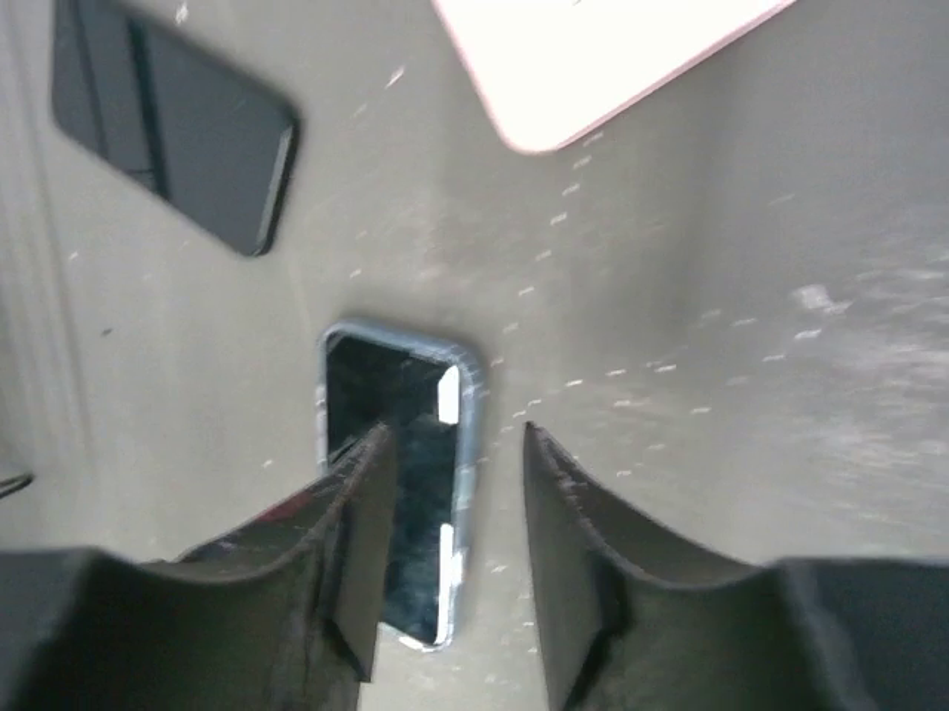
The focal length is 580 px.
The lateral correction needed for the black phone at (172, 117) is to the left.
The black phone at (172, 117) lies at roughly 10.1 inches from the camera.
